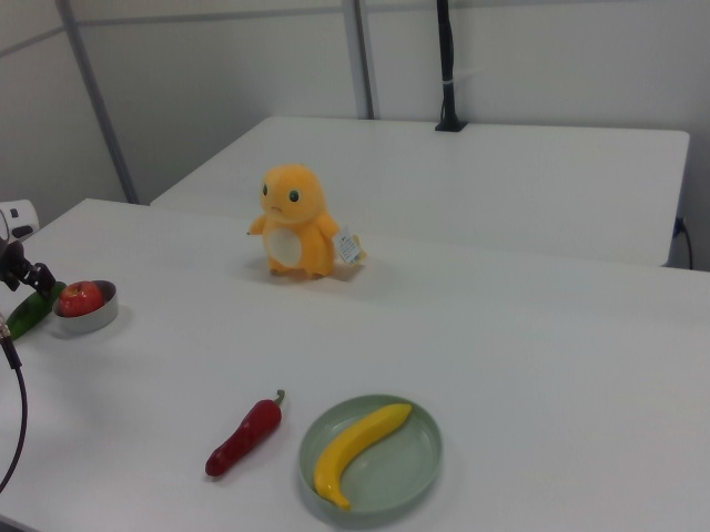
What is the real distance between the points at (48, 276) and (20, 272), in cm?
4.7
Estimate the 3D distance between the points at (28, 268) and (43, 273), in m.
0.03
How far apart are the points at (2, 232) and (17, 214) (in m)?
0.11
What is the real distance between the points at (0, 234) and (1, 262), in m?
0.16
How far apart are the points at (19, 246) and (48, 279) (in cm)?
8.9
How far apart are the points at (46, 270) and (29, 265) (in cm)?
2.9
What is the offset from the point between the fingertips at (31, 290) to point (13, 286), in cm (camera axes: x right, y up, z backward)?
-3.4, 0.9, 0.1
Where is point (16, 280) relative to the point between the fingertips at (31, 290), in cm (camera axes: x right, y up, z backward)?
-3.1, 1.9, -0.2
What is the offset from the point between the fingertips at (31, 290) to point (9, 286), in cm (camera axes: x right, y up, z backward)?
-3.7, 0.9, 1.3
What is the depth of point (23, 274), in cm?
123.0
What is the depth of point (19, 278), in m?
1.24
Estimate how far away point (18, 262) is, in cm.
120.2
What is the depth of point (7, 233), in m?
1.07
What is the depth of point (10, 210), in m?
1.16
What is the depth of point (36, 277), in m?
1.22
